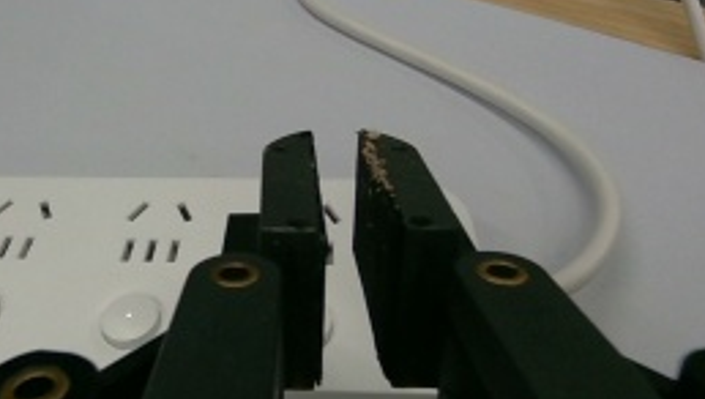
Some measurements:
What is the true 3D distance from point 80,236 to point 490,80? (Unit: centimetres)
Approximately 19.1 cm.
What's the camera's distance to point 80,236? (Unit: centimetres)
15.8 cm or so.
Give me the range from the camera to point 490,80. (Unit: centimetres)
27.5 cm, roughly.
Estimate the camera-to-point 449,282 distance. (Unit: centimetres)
It's about 7.7 cm away.
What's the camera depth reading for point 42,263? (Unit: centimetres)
That's 15.1 cm.
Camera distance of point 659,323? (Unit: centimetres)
It's 18.6 cm away.
